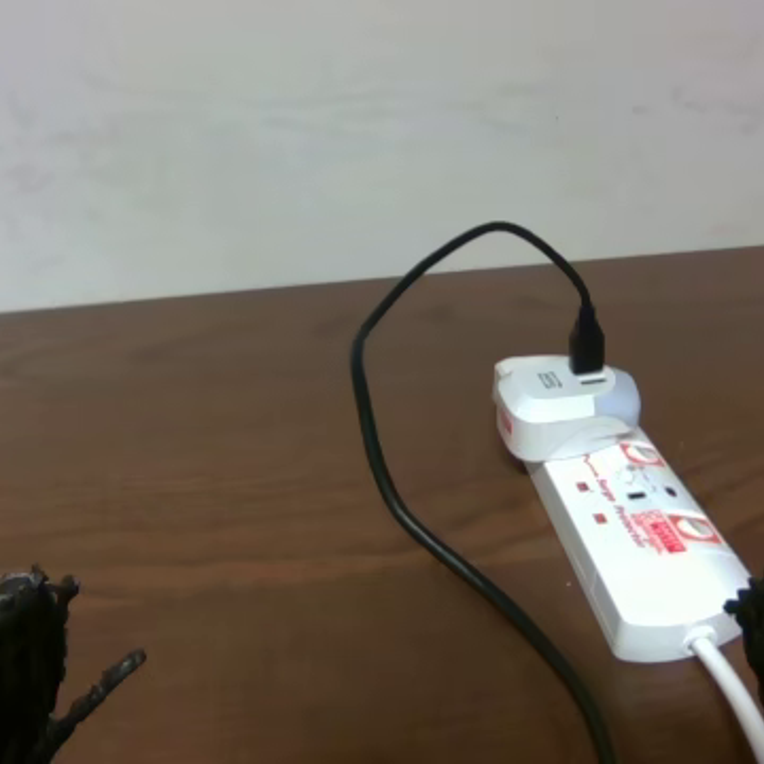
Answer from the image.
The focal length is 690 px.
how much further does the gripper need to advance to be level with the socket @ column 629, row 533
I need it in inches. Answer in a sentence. The along-axis distance from the fingertips to the socket @ column 629, row 533 works out to 7.0 inches.
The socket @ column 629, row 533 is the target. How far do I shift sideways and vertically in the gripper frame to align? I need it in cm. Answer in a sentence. The sideways and vertical offset from the gripper's axis to the socket @ column 629, row 533 is 10.6 centimetres right and 11.9 centimetres down.
